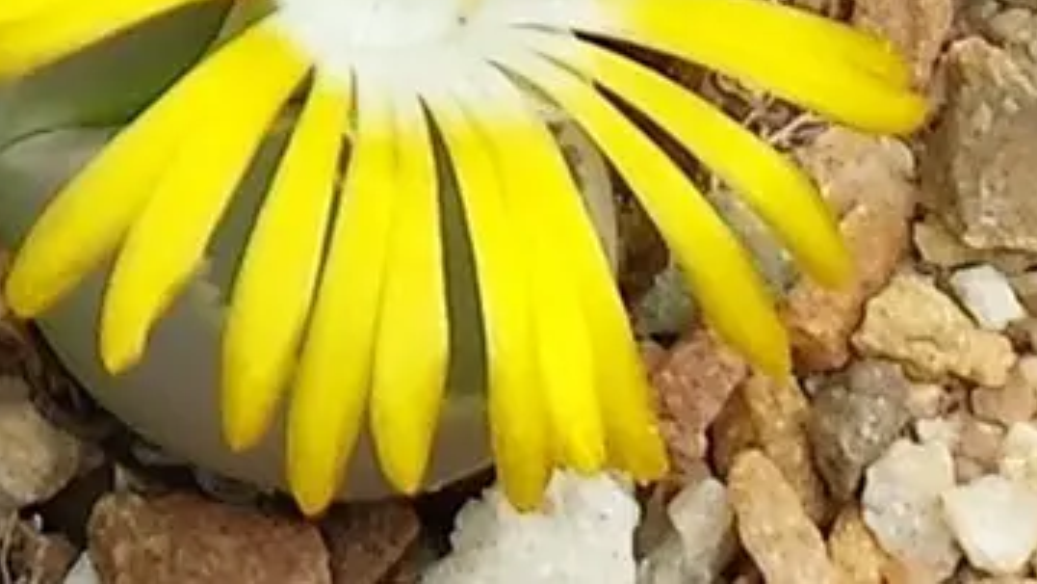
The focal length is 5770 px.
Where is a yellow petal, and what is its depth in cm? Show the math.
Location: (342, 322)
Endpoints: (307, 513), (379, 119)
Size in the image = √((379 - 307)² + (513 - 119)²) = 401 px
True size ≈ 1.3 cm
Distance from the camera = focal length × true size / size in the image = 5770 × 1.3 / 401 = 18.7 cm
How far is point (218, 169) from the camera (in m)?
0.193
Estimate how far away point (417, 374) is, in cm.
19.4
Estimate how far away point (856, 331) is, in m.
0.224
